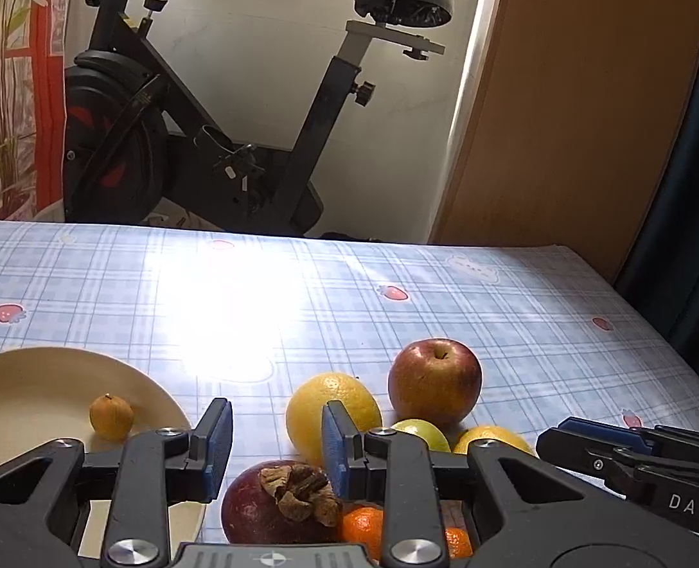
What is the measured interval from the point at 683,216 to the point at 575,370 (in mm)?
335

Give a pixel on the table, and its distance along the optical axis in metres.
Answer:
(220, 305), 0.445 metres

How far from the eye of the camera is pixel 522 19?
0.556 meters

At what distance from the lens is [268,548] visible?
2.35 inches

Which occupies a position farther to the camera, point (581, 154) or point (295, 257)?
point (581, 154)

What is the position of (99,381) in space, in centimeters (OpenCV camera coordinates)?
(-15.7, 6.2, 27.1)

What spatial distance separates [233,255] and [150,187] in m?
0.782

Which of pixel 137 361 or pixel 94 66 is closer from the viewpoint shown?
pixel 137 361

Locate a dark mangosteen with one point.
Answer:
[278,504]

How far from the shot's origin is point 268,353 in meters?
0.408

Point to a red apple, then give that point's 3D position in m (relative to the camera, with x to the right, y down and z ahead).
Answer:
(435, 383), at (0.058, 0.065, 0.311)

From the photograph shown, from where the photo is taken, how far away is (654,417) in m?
0.448

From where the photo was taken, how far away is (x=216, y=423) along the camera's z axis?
117 mm

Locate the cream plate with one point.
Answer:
[27,382]

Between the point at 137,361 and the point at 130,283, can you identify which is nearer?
the point at 137,361

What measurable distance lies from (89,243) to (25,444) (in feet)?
0.980

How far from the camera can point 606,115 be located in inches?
23.60

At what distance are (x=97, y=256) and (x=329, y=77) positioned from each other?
2.254 feet

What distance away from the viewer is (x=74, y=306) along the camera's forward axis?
39.1cm

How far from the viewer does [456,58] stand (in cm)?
112.2

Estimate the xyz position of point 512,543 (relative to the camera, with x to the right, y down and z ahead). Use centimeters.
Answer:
(2.5, 3.7, 6.0)

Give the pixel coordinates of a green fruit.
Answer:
(423, 434)
